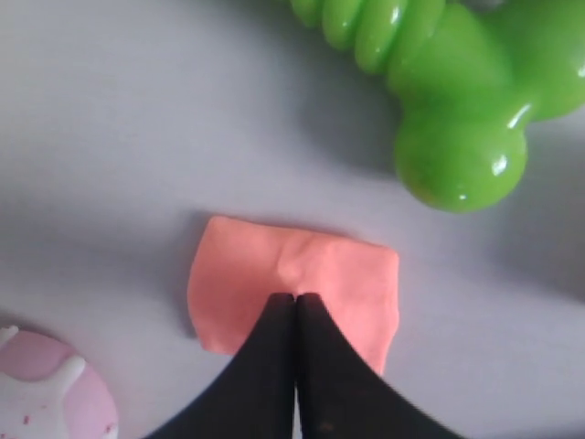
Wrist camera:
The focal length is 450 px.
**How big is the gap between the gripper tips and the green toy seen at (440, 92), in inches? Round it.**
3 inches, roughly.

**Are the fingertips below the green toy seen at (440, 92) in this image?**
Yes.

